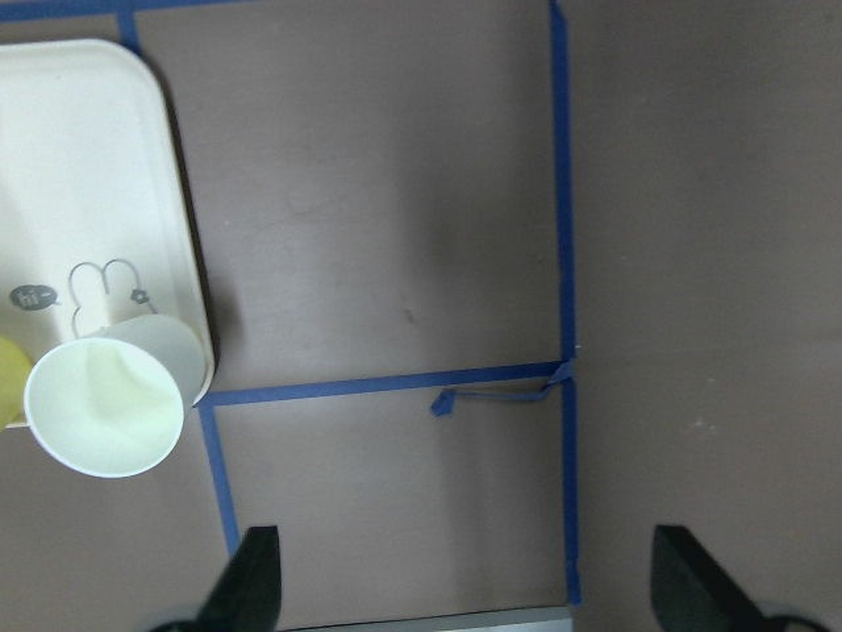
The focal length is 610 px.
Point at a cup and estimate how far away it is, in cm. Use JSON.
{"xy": [109, 395], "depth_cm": 36.6}
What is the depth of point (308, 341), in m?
0.390
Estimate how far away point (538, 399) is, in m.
0.410
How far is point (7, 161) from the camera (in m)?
0.348
